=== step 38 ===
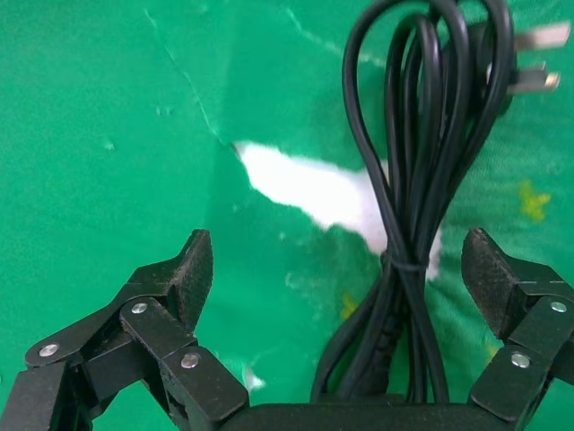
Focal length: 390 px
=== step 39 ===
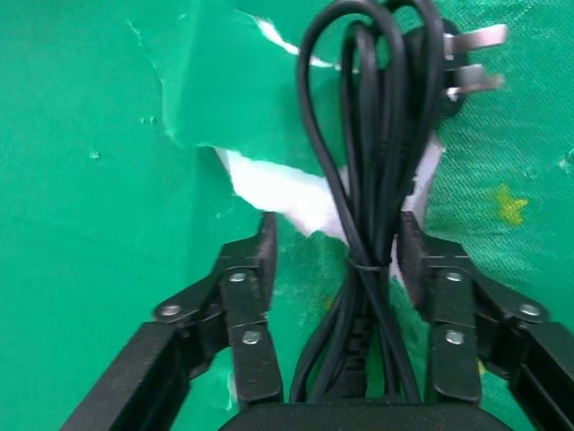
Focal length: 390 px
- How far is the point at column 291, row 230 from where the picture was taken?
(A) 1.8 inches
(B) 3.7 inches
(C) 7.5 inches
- (C)
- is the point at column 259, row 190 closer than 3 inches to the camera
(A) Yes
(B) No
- (B)
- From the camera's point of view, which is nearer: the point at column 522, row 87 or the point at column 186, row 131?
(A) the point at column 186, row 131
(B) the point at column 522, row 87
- (B)
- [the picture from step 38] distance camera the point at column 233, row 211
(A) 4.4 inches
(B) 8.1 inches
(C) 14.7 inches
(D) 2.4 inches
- (B)
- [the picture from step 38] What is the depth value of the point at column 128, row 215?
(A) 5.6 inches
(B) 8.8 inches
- (B)
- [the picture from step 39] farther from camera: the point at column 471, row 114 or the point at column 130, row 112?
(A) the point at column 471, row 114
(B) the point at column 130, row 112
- (B)
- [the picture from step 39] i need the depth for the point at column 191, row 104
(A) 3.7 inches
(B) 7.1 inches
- (B)
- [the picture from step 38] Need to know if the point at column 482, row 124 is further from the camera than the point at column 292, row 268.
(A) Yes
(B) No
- (B)
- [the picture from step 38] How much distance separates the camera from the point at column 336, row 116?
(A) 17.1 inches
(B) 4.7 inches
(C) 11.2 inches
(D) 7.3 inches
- (D)
